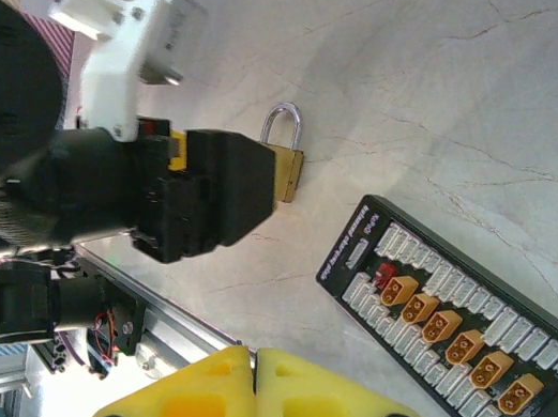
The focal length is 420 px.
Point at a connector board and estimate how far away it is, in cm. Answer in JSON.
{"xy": [507, 370], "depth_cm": 19.3}
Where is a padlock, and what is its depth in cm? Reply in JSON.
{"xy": [288, 157], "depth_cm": 30.0}
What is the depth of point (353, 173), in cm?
27.9
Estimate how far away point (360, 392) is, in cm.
7.1
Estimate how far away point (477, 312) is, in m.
0.203
